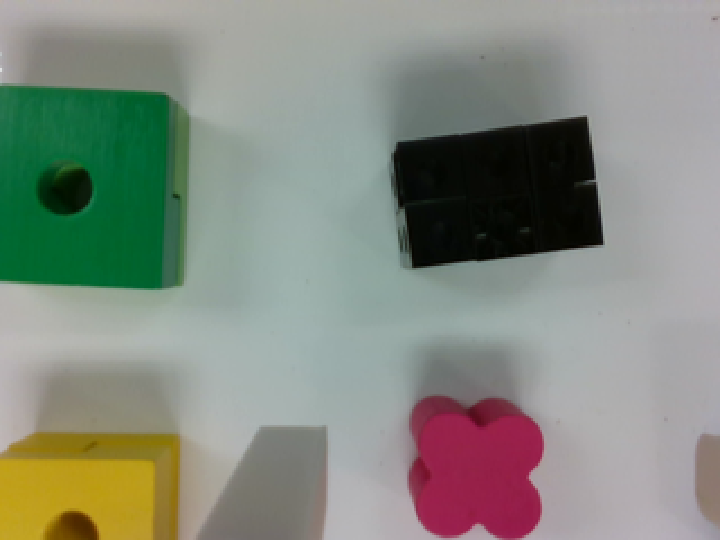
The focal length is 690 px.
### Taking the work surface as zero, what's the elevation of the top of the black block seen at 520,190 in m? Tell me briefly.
Its top is 0.037 metres up.

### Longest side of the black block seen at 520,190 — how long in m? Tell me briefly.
Estimated 0.058 metres.

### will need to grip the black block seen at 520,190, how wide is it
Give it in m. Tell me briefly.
0.037 metres

